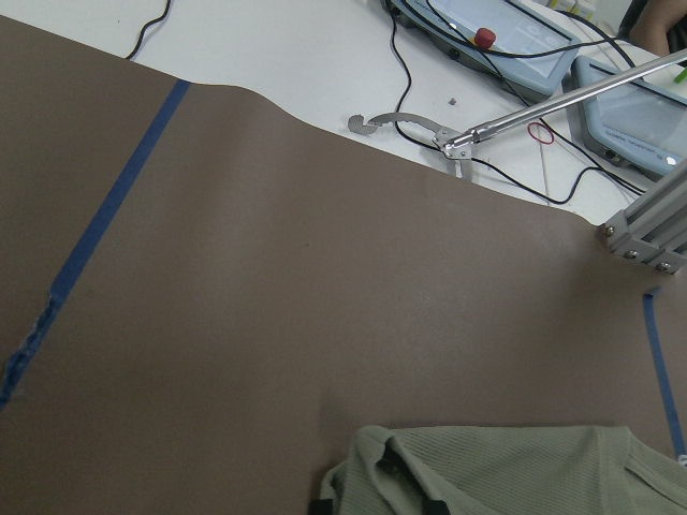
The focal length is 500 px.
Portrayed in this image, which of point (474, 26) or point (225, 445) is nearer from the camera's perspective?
point (225, 445)

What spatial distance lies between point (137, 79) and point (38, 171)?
4.24 inches

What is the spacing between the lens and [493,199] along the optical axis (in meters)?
0.41

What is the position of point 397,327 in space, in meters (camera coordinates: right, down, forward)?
(0.034, 0.043, 0.315)

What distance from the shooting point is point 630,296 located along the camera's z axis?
40.1 cm

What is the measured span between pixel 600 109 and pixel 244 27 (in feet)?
1.70

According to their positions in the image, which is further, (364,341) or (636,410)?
(636,410)

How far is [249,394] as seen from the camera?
26.3 centimetres

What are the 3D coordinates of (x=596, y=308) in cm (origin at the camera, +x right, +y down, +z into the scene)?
(19.3, 3.7, 38.1)

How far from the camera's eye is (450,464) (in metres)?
0.27

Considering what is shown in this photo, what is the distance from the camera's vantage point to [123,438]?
233mm

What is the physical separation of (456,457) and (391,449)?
4.7 cm

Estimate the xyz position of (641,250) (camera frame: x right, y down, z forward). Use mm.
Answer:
(244, -8, 410)

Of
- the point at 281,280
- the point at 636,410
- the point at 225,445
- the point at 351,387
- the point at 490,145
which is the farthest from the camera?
the point at 490,145

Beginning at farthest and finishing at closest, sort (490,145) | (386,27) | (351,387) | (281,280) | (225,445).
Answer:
1. (386,27)
2. (490,145)
3. (281,280)
4. (351,387)
5. (225,445)

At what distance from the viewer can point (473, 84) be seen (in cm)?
71.2

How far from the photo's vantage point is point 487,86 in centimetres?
72.0

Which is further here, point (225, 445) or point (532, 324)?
point (532, 324)

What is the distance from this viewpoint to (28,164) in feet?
0.98

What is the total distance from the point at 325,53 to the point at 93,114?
0.38 metres

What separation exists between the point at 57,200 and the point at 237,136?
0.419 ft

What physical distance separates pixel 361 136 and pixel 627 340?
34.2 centimetres

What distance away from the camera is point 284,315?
0.968 feet
